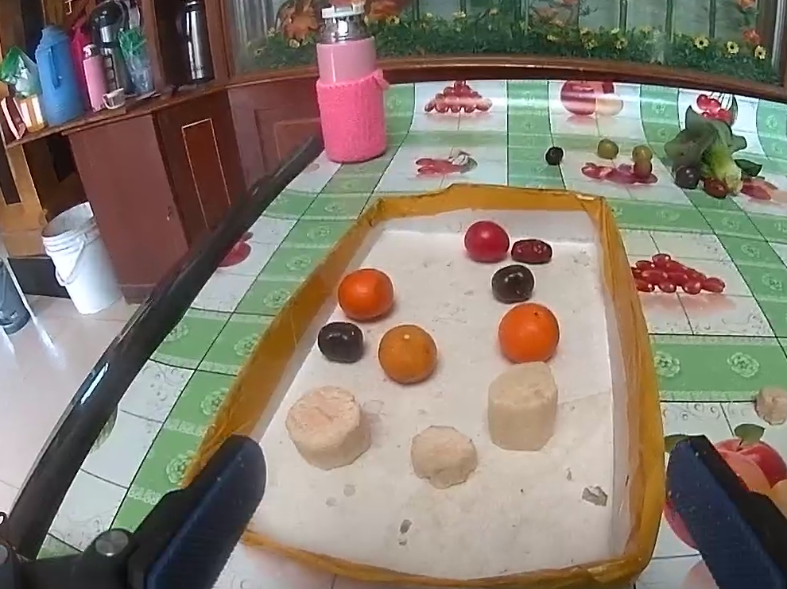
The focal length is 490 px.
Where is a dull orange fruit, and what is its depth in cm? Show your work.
Position in the image: (363, 293)
Edge pixels: (338, 301), (392, 288)
Apparent size = sqrt((392 - 338)^2 + (301 - 288)^2) = 56 px
Physical size: about 3.4 cm
Depth = focal length * physical size / apparent size = 490 * 3.4 / 56 = 29.8 cm
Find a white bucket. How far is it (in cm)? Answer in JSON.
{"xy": [72, 240], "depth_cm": 135.1}
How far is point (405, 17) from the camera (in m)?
1.23
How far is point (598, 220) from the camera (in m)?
0.36
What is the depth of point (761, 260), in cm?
36.6
